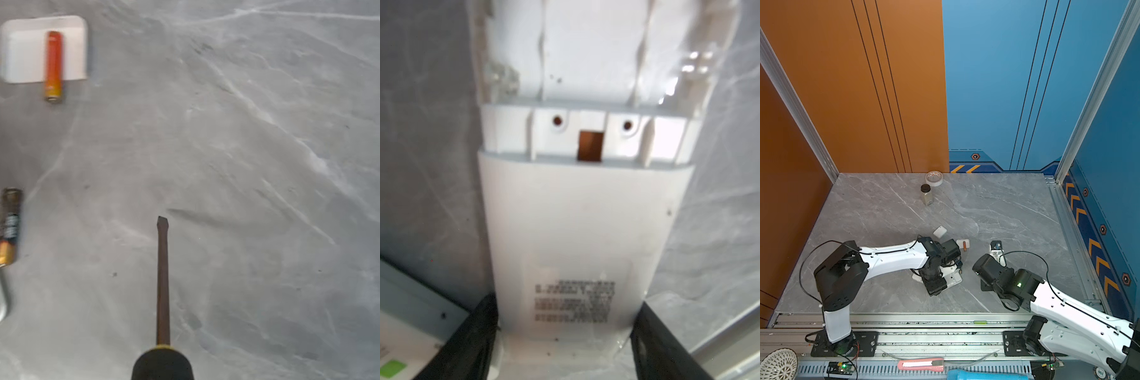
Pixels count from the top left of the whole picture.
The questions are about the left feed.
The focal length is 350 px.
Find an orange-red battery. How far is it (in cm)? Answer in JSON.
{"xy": [53, 66], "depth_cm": 22.0}
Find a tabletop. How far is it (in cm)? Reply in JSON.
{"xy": [377, 120], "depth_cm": 21.0}
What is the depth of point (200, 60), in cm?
22.5
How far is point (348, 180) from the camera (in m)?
0.205
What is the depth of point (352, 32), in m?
0.221
